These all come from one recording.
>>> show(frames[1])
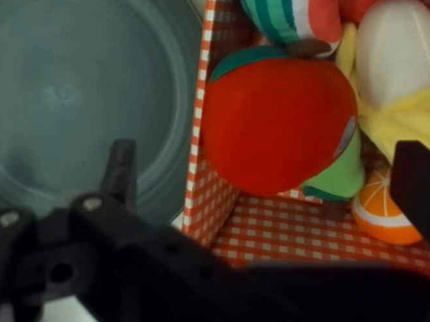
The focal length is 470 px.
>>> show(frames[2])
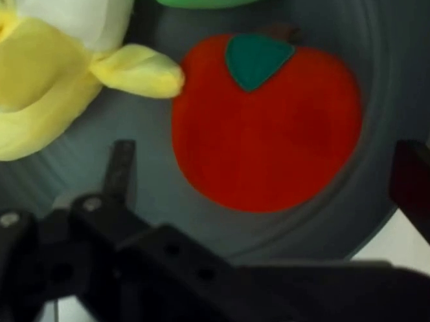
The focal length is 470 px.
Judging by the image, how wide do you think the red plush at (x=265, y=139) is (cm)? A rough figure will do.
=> 8
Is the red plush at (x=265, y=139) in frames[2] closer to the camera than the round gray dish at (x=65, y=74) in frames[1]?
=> yes
